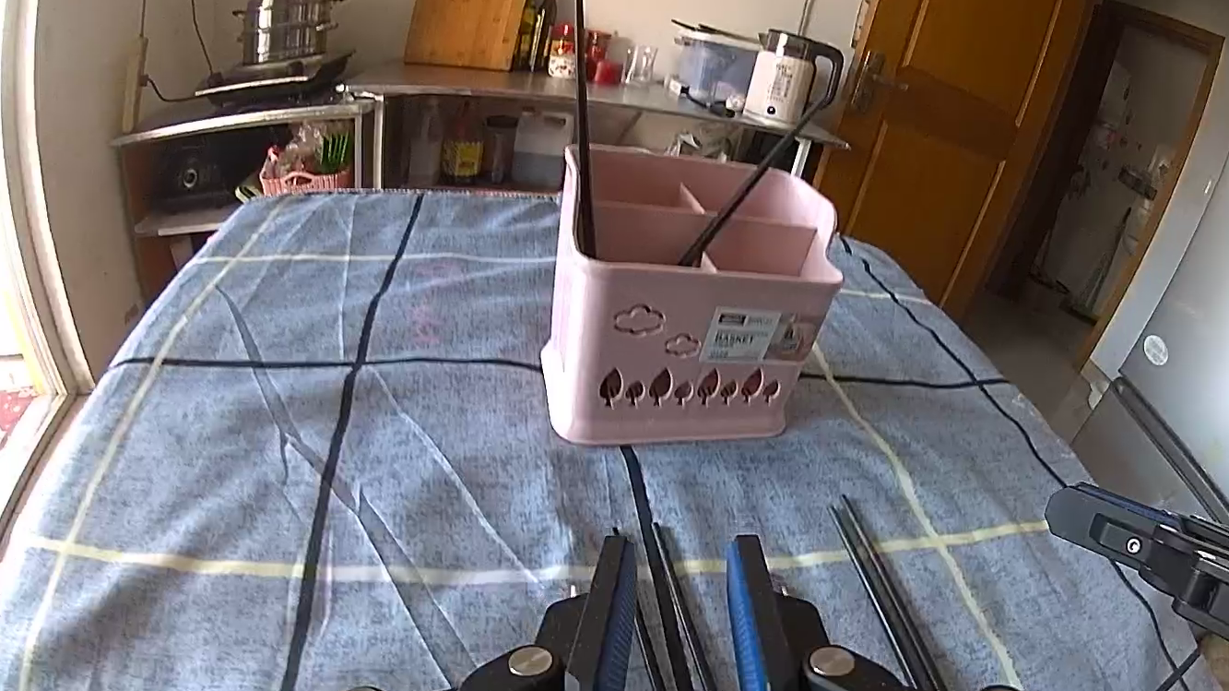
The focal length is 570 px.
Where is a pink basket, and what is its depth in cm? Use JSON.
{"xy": [655, 353], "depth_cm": 29.2}
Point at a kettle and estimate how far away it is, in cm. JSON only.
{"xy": [787, 57], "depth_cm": 111.8}
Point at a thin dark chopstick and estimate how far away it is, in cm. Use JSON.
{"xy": [711, 690], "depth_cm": 21.4}
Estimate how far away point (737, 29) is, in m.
1.420
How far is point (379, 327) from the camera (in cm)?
34.1
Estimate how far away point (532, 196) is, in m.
0.569
